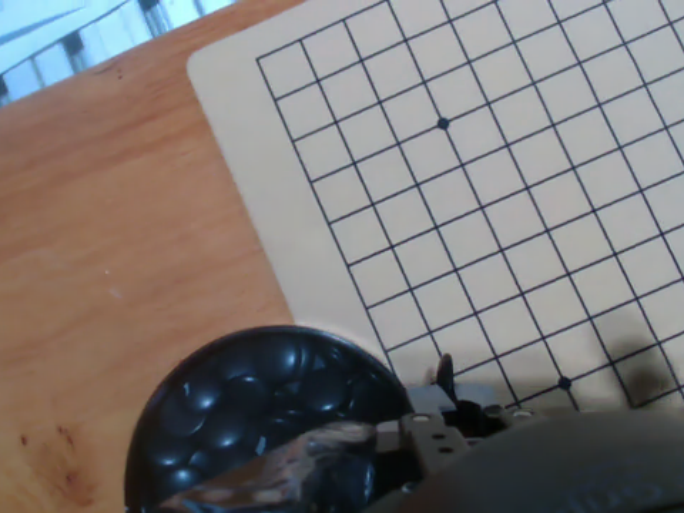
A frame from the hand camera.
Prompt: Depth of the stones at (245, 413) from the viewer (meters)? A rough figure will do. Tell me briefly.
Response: The camera sees the stones at (245, 413) at a depth of 0.28 meters.

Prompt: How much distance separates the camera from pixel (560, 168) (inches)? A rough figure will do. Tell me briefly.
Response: In camera coordinates, pixel (560, 168) has a depth of 12 inches.

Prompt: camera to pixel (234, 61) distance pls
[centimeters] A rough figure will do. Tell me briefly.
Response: The distance between the lens and pixel (234, 61) is 32 centimeters.

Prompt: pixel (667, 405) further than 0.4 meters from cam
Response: Nope.

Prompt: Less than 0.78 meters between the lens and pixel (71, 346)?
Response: Yep.

